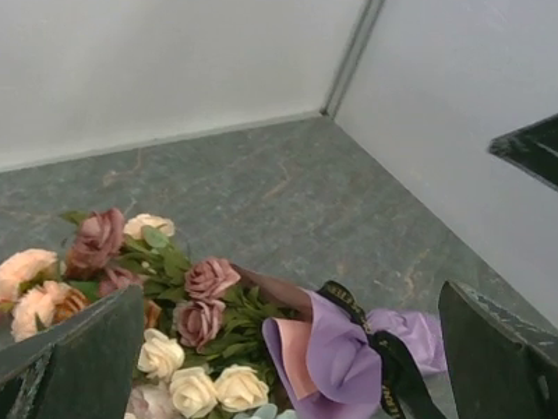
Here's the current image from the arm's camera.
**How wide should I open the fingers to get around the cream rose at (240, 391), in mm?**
roughly 43 millimetres

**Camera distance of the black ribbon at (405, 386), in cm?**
Its depth is about 64.9 centimetres.

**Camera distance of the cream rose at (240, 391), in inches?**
I'd say 19.7 inches.

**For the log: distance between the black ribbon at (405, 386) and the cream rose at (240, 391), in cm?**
About 23.7 centimetres, straight-line.

